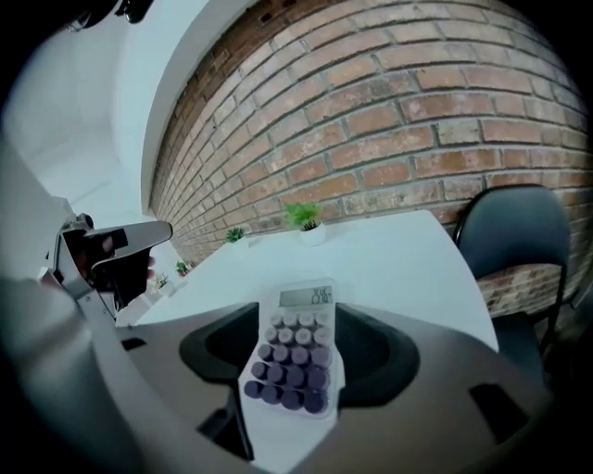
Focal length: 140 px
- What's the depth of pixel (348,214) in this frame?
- 346 millimeters.
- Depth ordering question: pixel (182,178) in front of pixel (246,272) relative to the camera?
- No.
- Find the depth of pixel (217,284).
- 339 millimeters.
